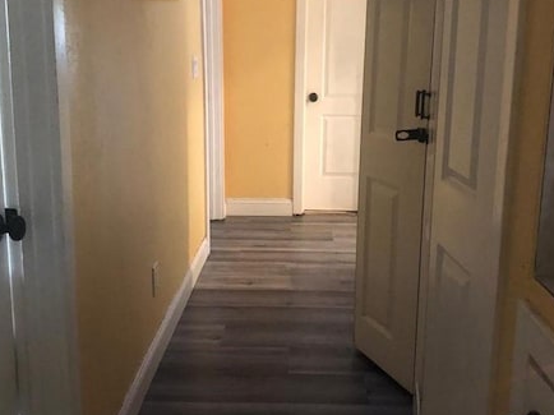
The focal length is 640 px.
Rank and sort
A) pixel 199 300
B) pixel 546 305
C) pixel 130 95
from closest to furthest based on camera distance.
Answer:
1. pixel 546 305
2. pixel 130 95
3. pixel 199 300

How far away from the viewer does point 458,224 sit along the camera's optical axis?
4.98 feet

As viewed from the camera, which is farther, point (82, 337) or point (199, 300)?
point (199, 300)

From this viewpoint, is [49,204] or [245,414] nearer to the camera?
[49,204]

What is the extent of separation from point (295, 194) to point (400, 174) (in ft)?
8.24

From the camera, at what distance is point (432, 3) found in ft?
6.83

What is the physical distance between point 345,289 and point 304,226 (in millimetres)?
1180

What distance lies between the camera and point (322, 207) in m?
4.99

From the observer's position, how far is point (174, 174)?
2953 mm

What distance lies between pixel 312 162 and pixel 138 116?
272cm

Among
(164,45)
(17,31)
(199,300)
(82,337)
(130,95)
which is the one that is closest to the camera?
(17,31)

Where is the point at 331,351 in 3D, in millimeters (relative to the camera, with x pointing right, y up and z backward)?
(234, -620, -2804)

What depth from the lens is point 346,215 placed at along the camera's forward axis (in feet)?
16.1

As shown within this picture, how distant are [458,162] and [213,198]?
11.0 ft

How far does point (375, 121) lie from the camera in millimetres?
2484

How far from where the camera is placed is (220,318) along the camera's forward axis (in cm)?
312

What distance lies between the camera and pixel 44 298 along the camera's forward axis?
1557 millimetres

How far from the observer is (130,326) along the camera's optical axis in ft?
7.46

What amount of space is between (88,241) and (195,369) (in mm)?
1060

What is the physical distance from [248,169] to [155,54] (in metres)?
2.37

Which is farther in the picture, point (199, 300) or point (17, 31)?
point (199, 300)

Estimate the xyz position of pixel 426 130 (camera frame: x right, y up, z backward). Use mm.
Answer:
(502, 257, -2136)

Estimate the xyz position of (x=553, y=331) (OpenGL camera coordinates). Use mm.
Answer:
(458, -205, -1073)
